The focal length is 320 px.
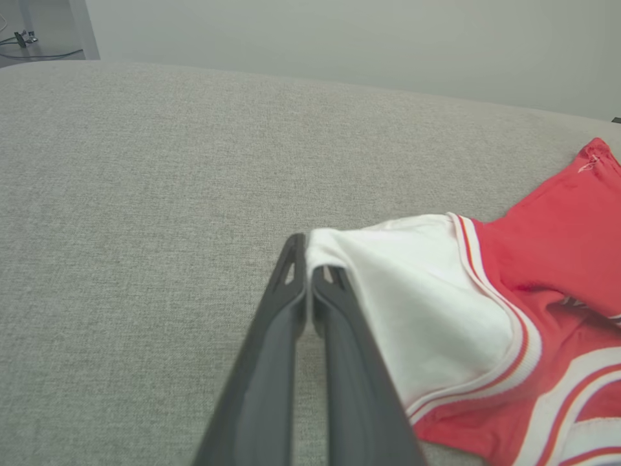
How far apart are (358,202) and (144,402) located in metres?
0.181

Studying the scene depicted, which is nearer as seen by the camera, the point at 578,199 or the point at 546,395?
the point at 546,395

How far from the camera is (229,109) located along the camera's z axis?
0.299 meters

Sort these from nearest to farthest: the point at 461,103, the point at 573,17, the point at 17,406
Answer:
the point at 17,406 → the point at 461,103 → the point at 573,17

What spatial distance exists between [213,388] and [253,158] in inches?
6.67

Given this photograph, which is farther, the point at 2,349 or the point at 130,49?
the point at 130,49

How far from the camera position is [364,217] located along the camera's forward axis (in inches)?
9.11

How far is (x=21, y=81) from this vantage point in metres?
0.301

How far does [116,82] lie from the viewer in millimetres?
315

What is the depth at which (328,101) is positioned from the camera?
1.151 ft

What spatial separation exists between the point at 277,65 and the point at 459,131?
1.335 feet

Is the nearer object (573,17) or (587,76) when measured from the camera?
(573,17)

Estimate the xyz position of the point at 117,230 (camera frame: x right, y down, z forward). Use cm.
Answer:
(-12.1, -0.2, 19.1)

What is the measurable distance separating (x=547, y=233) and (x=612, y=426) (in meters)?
0.132

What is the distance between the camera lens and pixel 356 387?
62 mm

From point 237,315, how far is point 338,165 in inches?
6.01

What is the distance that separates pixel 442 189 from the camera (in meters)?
0.266

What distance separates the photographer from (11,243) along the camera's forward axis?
17.4 cm

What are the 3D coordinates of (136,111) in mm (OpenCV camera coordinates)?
(-159, -111, 276)

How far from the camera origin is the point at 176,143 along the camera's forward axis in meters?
0.252

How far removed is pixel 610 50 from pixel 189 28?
2.700ft

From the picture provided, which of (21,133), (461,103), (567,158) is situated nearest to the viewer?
(21,133)

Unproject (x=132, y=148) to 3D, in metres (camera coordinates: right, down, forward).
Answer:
(-0.141, -0.067, 0.241)
